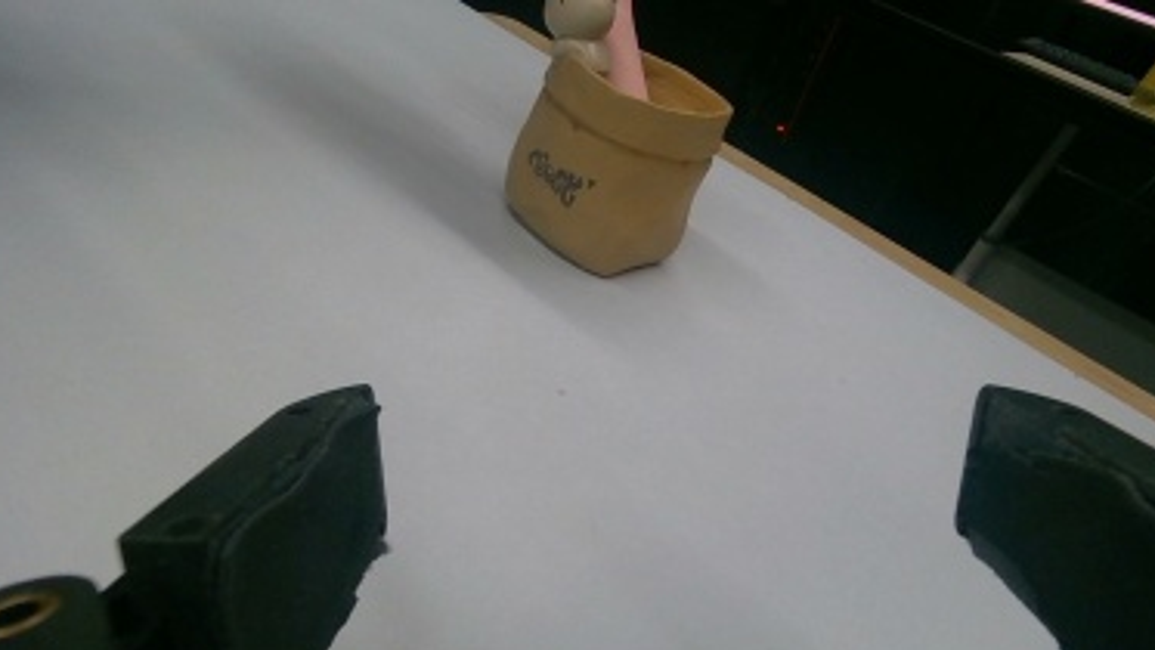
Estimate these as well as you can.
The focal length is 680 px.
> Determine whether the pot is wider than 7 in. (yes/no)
no
